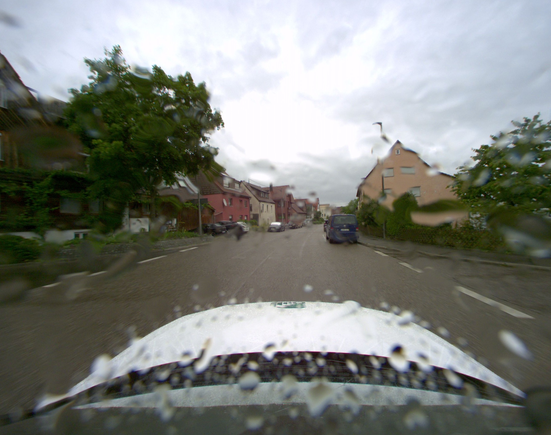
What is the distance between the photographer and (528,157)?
1033 centimetres

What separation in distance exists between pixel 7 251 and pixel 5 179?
5.50 meters

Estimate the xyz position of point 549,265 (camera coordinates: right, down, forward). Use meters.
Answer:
(8.56, 1.49, 6.39)

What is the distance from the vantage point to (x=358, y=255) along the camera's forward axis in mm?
9171

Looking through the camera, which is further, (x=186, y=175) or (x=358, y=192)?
(x=358, y=192)

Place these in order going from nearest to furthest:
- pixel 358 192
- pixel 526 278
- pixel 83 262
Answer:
pixel 526 278 → pixel 83 262 → pixel 358 192

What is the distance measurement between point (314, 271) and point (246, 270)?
2.13 meters

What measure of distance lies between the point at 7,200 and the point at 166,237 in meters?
7.40

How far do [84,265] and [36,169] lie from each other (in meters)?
7.56

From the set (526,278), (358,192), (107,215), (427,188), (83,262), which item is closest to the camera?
(526,278)

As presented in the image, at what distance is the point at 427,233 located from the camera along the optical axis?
11155 mm

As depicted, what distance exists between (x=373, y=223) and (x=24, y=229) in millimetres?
23101

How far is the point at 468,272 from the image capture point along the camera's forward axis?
5.91 metres

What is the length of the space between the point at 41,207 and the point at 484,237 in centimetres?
2187

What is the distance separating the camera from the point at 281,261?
27.0ft

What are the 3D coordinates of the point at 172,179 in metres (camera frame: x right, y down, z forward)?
(-7.15, -2.63, 15.45)

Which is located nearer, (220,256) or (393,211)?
(220,256)

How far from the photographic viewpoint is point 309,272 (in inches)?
257

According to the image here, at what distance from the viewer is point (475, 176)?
1326 centimetres

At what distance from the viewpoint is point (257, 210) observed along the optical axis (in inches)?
1599

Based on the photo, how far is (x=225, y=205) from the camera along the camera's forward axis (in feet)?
96.6

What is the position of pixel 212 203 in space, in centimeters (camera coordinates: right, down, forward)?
(-858, -188, 2989)

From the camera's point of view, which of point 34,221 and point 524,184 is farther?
point 34,221
